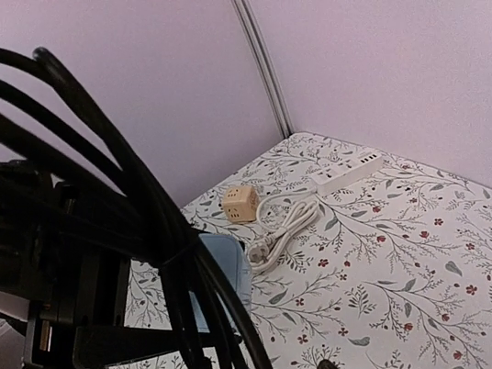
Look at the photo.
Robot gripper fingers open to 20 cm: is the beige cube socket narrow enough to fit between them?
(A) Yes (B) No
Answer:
(A) Yes
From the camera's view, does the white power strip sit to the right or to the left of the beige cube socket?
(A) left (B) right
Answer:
(B) right
